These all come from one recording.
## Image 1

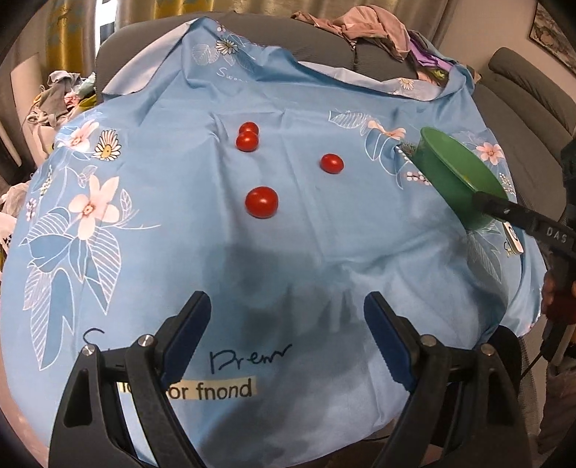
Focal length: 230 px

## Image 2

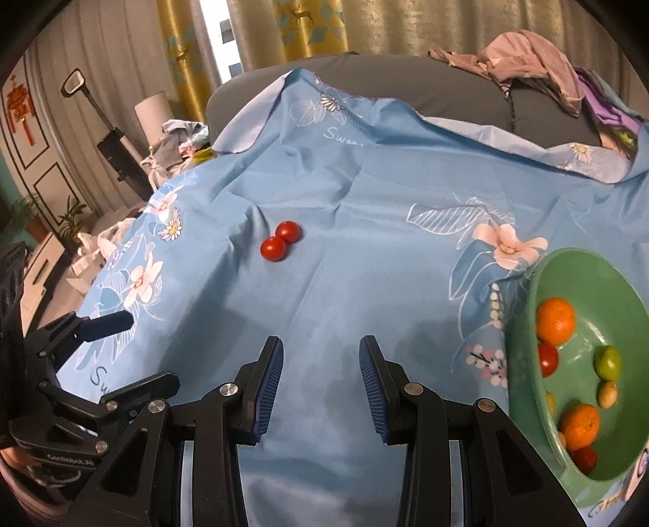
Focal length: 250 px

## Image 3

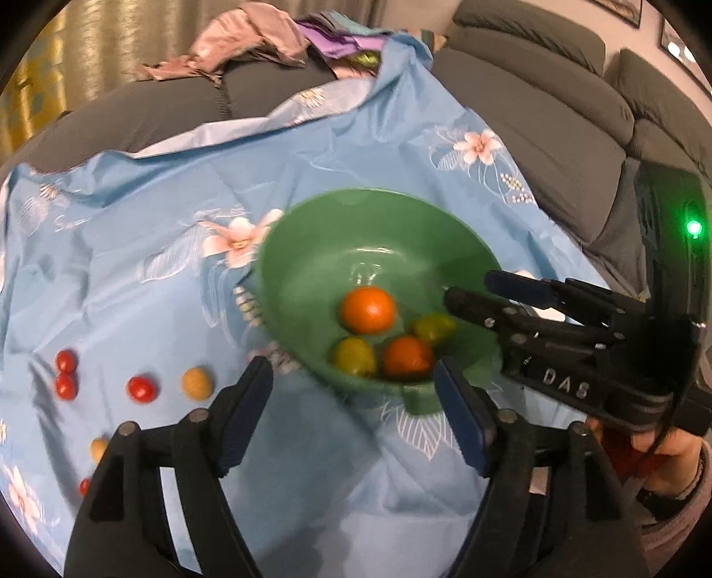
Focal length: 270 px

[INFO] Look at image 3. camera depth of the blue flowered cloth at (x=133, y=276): 0.216 m.
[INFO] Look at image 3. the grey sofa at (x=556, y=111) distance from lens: 0.484 m.
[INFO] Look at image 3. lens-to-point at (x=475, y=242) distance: 0.243 m.
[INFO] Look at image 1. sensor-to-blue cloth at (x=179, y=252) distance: 0.178 m.
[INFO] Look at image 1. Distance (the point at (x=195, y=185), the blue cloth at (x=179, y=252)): 0.076 m.
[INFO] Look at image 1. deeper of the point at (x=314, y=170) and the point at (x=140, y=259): The point at (x=314, y=170).
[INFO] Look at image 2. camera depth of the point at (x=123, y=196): 1.343 m.
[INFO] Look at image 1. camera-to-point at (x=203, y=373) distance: 0.124 m.
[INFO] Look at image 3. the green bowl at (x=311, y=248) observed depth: 0.262 m.
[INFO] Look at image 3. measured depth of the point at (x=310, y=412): 0.174 m.
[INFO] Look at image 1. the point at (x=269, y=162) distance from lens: 0.275 m.
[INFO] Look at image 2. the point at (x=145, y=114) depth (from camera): 0.694 m.
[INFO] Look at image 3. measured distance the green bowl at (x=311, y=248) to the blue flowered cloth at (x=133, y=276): 0.198 m.
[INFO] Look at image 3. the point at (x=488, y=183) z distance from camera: 0.498 m.
